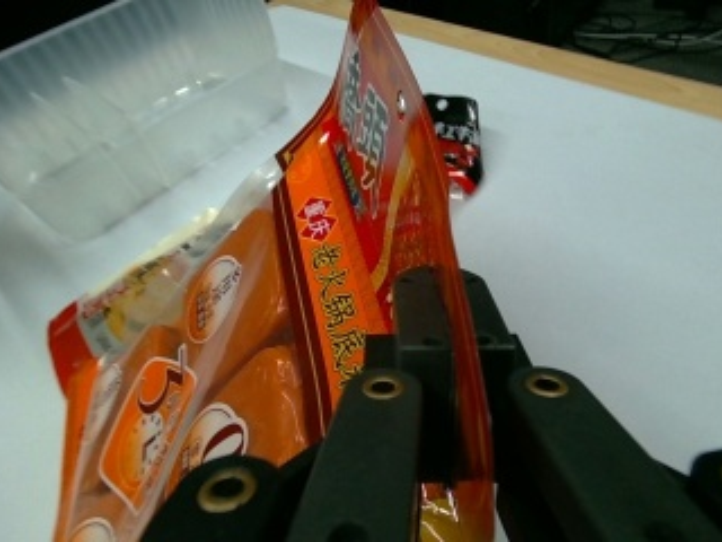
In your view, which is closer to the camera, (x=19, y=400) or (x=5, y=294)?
(x=19, y=400)

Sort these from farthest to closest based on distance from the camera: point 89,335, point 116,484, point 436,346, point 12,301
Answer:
point 12,301, point 89,335, point 116,484, point 436,346

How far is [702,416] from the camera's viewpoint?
201 millimetres

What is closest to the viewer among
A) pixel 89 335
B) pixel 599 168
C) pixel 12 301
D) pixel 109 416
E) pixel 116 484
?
pixel 116 484

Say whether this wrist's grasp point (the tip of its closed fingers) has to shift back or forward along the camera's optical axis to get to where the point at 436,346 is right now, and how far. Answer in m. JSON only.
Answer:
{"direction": "back", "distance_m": 0.033}

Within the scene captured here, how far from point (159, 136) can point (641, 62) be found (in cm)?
180.0

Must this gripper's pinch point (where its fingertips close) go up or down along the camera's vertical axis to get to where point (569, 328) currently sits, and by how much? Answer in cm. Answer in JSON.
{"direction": "down", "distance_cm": 2.1}

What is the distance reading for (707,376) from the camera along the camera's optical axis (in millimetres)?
211

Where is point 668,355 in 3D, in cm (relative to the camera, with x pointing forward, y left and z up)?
(22.2, -14.6, -4.0)

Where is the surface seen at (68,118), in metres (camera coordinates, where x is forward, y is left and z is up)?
(0.438, 0.251, 0.132)

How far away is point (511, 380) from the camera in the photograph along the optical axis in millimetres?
71

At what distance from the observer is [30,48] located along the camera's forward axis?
1.325 feet

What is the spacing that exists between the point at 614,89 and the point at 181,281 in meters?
0.368

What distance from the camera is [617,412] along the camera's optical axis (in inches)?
8.27

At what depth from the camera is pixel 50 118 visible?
16.94 inches

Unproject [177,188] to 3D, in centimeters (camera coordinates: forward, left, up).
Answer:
(39.5, 14.4, 6.5)

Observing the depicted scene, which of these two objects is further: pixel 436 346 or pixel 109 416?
pixel 109 416

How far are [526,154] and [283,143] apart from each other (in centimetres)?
19.6

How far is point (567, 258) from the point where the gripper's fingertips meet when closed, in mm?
191

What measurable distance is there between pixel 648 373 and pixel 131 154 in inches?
13.89

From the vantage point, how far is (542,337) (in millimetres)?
243

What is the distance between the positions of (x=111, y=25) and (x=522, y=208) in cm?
37.9

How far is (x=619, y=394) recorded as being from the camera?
0.215 meters

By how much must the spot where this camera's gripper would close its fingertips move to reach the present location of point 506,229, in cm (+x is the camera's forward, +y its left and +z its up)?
(18.5, -7.3, 3.4)

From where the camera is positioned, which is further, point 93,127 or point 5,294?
point 93,127

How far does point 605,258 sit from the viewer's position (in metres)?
0.266

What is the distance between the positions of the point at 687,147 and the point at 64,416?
411mm
